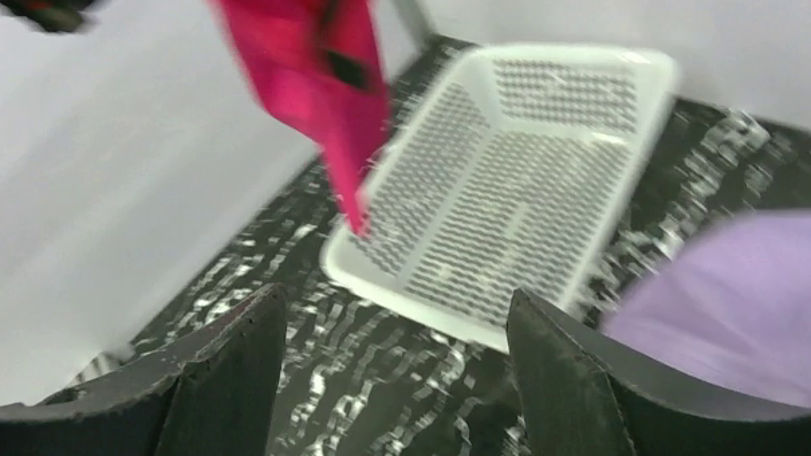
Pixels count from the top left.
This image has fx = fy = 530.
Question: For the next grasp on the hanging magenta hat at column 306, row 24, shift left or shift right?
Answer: left

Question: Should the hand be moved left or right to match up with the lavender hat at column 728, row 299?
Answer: right

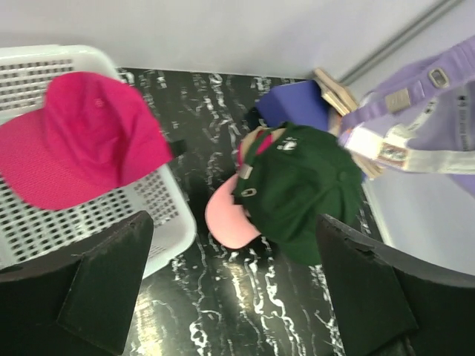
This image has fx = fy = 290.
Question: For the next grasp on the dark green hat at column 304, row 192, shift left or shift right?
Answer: right

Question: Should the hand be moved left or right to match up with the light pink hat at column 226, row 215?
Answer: left

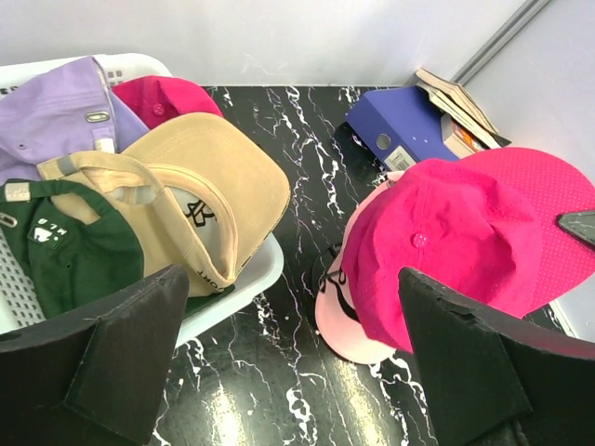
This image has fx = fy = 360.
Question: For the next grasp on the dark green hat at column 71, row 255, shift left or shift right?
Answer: left

